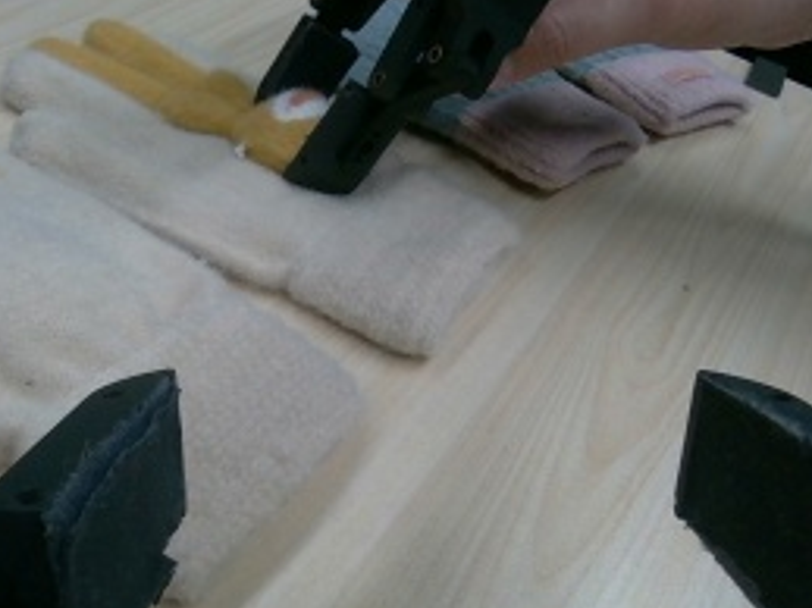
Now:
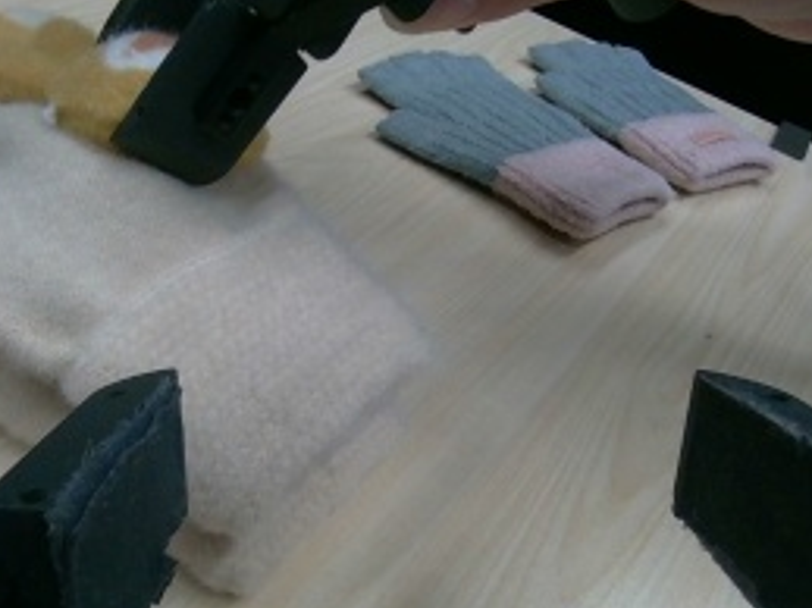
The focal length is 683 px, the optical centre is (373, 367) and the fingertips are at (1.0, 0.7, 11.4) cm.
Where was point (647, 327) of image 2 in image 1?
[621, 280]
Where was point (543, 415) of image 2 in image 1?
[514, 381]
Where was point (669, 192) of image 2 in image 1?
[641, 136]
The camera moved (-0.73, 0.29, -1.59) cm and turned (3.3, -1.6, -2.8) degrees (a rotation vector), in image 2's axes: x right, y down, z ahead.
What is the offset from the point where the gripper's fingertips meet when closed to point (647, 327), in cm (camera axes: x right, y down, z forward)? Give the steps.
In image 1: (621, 280)
Lens distortion: small
Without the rotation = (621, 280) rotated by (-3.3, 1.6, 2.8) degrees = (644, 332)
Disparity in y = 332 - 327 = 5 px, too small to triangulate
Estimated depth ≈ 26.8 cm
Right of the camera = (x - centre x) * depth / focal length = (647 - 373) * 26.8 / 683 = 10.8 cm
Down from the camera = (y - centre y) * depth / focal length = (327 - 367) * 26.8 / 683 = -1.6 cm
Offset = (right, down, depth) - fingertips = (10.8, -1.6, 26.8) - (1.0, 0.7, 11.4) = (9.8, -2.3, 15.4) cm
Would the fingertips close on that exact spot? no
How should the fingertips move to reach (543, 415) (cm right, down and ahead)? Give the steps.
In image 1: (514, 381)
Lens distortion: small
Without the rotation = (514, 381) rotated by (-3.3, 1.6, 2.8) degrees = (533, 428)
Disparity in y = 428 - 415 = 13 px
Pixels from centre = 428 - 367 = 61 px
Depth = (focal length * move down - pixels from centre * move ahead) / disparity = (683 * 0.29 - 61 * (-1.59)) / 13 = (198.07 - (-96.99)) / 13 = 295.06 / 13 = 22.7 cm
Right of the camera = (x - centre x) * depth / focal length = (543 - 373) * 22.7 / 683 = 5.7 cm
Down from the camera = (y - centre y) * depth / focal length = (415 - 367) * 22.7 / 683 = 1.6 cm
Offset = (right, down, depth) - fingertips = (5.7, 1.6, 22.7) - (1.0, 0.7, 11.4) = (4.7, 0.9, 11.3) cm
Would the fingertips close on that exact spot? no
